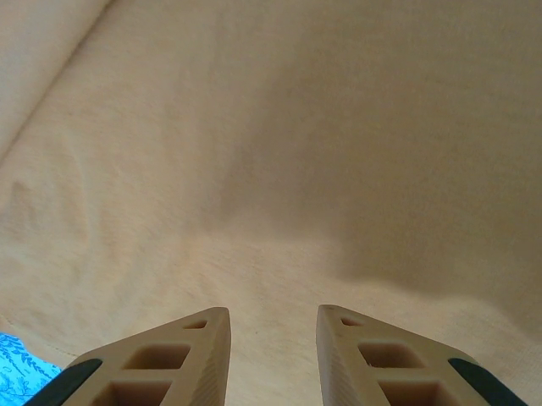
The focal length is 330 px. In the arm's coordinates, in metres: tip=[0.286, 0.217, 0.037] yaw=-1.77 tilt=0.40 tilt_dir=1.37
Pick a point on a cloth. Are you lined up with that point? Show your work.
Cloth: pixel (266, 160)
Where the gripper would land: (302, 272)
Error right in the picture ≈ -0.012 m
Error up in the picture ≈ 0.039 m
Picture right, in the arm's axes = (cos(yaw), sin(yaw)) = (cos(-1.77), sin(-1.77)) = (-0.198, -0.980)
Picture up, in the arm's axes = (-sin(yaw), cos(yaw)) = (0.980, -0.198)
Move = error right × picture right + error up × picture up = -0.012 × (-0.198, -0.980) + 0.039 × (0.980, -0.198) = (0.041, 0.004) m
Target = tip + move = (0.286, 0.217) + (0.041, 0.004) = (0.327, 0.221) m
Length of the move = √(0.041² + 0.004²) = 0.041 m
Lined up (within 0.02 m)? 0.041 ≥ 0.02, so no
